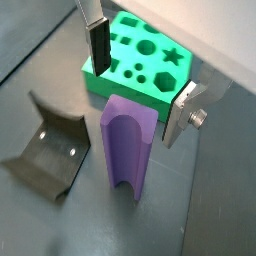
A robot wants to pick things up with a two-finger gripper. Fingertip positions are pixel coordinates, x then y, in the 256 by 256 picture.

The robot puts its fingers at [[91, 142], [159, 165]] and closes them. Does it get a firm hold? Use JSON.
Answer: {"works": true}

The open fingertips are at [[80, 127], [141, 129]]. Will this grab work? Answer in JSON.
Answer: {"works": false, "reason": "finger_hits_object"}

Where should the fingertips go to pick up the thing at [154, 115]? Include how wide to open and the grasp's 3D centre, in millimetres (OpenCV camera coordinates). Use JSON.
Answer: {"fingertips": [[99, 124], [160, 152]], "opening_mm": 82, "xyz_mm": [4, 9, 196]}

